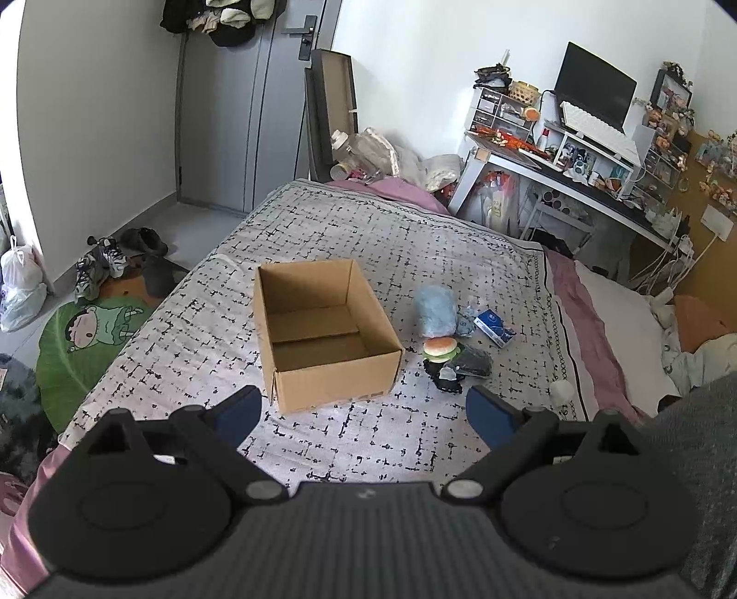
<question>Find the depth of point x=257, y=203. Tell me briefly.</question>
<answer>Point x=257, y=203 sits 162.1 cm from the camera.</answer>
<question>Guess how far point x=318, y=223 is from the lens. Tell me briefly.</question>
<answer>Point x=318, y=223 has a depth from the camera of 78.7 cm.</answer>
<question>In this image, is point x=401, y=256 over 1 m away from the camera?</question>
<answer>Nope.</answer>
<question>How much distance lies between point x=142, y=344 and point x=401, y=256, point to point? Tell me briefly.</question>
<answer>The estimated distance from point x=401, y=256 to point x=142, y=344 is 54.5 cm.</answer>
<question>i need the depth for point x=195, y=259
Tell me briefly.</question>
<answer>In camera coordinates, point x=195, y=259 has a depth of 134.4 cm.</answer>
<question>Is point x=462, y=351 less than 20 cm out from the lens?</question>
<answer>Nope.</answer>
